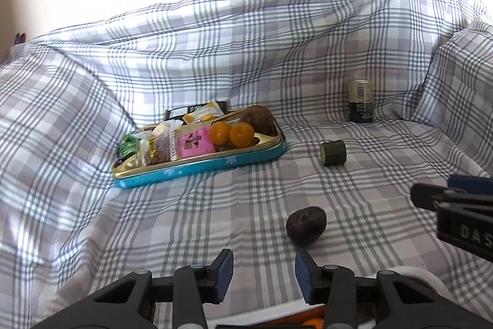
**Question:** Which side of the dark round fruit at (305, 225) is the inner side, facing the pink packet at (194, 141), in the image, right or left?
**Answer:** Left

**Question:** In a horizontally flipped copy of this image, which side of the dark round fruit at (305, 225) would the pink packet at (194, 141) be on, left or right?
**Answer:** Right

